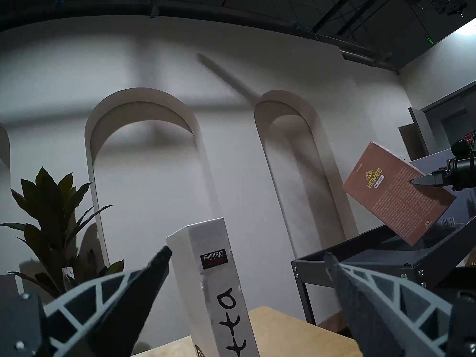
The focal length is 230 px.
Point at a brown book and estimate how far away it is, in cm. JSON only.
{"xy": [379, 183], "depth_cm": 65.0}
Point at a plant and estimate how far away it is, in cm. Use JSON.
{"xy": [51, 203], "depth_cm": 99.8}
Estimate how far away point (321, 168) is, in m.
2.437
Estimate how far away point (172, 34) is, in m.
1.840
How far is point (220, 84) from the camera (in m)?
1.920
